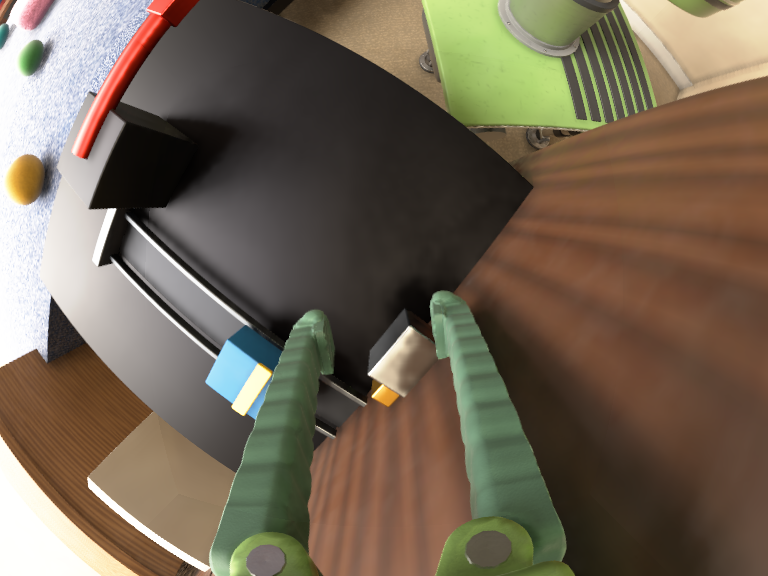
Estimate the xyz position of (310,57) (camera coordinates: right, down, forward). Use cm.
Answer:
(-7.8, -24.6, 25.3)

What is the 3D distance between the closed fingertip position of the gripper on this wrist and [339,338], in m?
0.103

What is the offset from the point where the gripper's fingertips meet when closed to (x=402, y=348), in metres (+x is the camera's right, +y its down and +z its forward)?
(0.017, 0.017, 0.006)

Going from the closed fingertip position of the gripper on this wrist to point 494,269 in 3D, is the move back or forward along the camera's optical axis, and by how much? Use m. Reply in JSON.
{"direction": "forward", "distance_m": 0.023}

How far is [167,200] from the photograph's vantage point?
282mm

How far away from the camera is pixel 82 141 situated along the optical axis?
0.146 m

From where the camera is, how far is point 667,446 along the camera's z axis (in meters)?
0.053

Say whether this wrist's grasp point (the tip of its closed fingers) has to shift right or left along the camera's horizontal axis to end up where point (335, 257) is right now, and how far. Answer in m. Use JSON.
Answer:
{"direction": "left", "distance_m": 0.047}

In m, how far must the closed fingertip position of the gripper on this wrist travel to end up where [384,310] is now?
0.083

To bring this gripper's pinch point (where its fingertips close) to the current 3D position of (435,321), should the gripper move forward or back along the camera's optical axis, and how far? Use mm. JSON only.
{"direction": "back", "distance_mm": 38}

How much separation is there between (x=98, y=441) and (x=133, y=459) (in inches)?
11.96

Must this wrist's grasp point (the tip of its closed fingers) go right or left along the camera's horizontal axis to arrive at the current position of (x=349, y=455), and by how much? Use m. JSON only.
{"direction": "left", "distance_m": 0.031}

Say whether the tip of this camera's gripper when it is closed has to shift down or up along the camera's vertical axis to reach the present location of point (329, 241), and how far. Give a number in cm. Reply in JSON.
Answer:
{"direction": "up", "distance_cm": 7.7}

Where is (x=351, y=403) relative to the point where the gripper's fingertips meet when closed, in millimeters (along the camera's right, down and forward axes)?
(-35, 102, 98)

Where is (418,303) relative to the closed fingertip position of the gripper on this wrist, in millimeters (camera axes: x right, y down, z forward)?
(38, -14, 81)

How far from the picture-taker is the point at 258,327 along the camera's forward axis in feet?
0.980

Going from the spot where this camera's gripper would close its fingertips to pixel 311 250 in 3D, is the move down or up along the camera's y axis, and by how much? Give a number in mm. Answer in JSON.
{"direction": "up", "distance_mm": 68}

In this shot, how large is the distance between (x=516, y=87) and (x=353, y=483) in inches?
25.71

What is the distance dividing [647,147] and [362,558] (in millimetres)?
315

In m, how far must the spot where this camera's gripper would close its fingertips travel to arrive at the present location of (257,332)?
0.146
